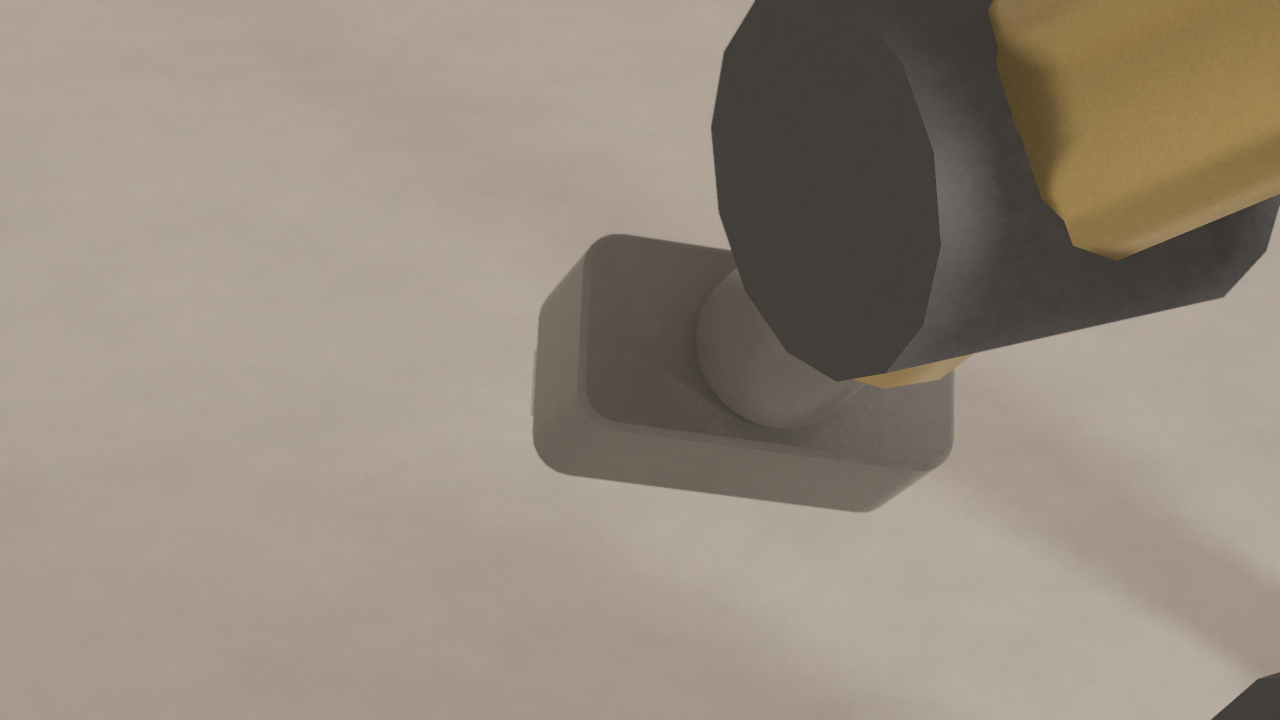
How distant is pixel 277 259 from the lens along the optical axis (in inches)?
57.31

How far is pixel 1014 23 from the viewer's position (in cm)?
62.8

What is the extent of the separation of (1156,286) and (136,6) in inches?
50.56

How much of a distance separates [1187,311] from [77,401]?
0.503 metres

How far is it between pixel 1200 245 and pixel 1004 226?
0.058m

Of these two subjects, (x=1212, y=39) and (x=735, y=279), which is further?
(x=735, y=279)

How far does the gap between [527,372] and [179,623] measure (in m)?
0.270

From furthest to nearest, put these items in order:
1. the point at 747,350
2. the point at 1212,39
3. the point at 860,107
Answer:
the point at 747,350, the point at 860,107, the point at 1212,39

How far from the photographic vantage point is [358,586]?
113.3 centimetres

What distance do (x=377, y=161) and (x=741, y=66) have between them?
93.9cm

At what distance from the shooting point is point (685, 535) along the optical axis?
46.40 inches

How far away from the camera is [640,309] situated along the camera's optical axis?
79.7cm

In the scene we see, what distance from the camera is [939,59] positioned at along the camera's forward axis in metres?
0.622

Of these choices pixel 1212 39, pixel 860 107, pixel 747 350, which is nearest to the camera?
pixel 1212 39

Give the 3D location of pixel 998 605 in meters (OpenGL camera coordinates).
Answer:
(0.131, -0.090, -1.127)

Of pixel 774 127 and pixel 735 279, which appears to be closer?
pixel 774 127

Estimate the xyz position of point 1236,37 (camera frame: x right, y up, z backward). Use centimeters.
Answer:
(11.3, 6.1, -58.1)

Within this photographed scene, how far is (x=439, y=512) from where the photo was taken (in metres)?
1.194

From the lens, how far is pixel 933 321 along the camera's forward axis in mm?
630

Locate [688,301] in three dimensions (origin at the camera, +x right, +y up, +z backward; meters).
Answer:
(0.013, 0.015, -0.802)

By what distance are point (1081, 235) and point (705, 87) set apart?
1.100 meters

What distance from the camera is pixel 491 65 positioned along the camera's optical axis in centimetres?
176.0

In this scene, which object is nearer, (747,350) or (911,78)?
(911,78)
